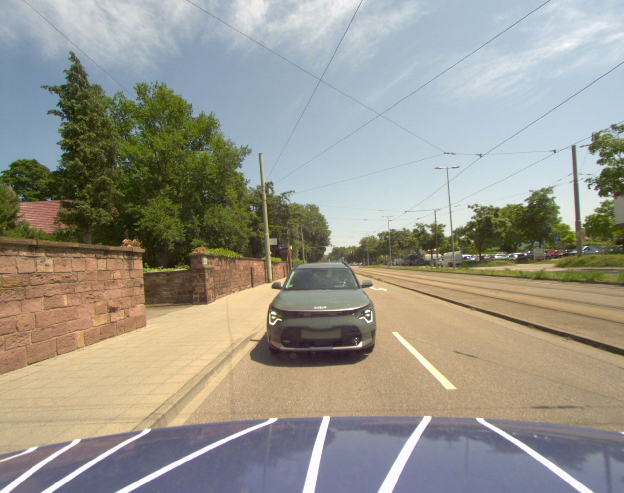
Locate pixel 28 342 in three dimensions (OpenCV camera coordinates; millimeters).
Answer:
(-4347, 1496, 4748)

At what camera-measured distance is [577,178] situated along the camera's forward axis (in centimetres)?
2505

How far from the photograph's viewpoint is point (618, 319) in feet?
21.5

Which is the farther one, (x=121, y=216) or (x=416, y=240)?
(x=416, y=240)

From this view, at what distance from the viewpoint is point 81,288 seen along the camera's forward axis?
5.90 metres

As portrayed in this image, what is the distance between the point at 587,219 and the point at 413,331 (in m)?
62.4

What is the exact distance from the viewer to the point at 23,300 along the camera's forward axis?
4.75 metres

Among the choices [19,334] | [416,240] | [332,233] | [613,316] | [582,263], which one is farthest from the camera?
[332,233]

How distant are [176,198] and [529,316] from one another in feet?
113

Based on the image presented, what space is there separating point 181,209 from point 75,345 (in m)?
27.1

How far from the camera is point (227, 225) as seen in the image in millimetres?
29371

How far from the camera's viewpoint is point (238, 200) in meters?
37.5

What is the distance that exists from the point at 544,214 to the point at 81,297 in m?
46.5

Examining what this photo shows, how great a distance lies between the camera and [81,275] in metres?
5.90

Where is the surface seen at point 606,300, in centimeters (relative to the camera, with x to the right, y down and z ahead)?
(941, 171, 893)

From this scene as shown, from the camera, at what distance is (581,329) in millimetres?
5865

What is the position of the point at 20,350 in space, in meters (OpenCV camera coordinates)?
(-4.37, 1.58, 4.64)

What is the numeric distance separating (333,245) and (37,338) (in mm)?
67278

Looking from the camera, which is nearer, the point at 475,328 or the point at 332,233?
the point at 475,328

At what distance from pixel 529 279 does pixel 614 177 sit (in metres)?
9.78

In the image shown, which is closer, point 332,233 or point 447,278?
point 447,278

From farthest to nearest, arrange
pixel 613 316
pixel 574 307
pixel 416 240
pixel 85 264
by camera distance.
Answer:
pixel 416 240
pixel 574 307
pixel 613 316
pixel 85 264

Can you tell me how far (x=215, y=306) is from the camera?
487 inches
